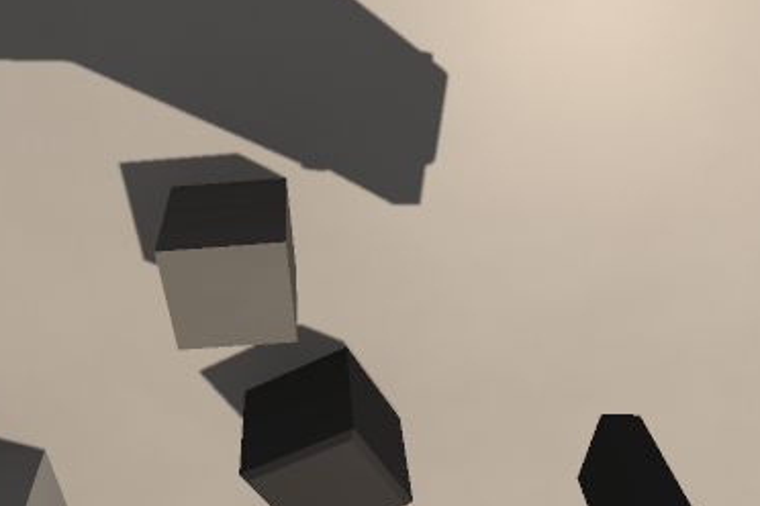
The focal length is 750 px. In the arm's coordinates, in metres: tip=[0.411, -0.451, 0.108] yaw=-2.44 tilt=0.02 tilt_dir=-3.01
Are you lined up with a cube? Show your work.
Cube: at (229, 264)
Where the gripper would land: (236, 294)
Offset right in the image ≈ -0.001 m
Offset up in the image ≈ 0.007 m
Image right, in the arm's axes = (cos(yaw), sin(yaw)) = (cos(-2.44), sin(-2.44)) = (-0.764, -0.645)
Image up, in the arm's axes = (-sin(yaw), cos(yaw)) = (0.645, -0.764)
Move = offset right · image right + offset up · image up = -0.001 · (-0.764, -0.645) + 0.007 · (0.645, -0.764) = (0.005, -0.005) m
New position = tip + move = (0.411, -0.451) + (0.005, -0.005) = (0.416, -0.456) m
Length of the move = √(0.005² + (-0.005)²) = 0.007 m
Lined up (within 0.02 m)? 0.007 < 0.02, so yes
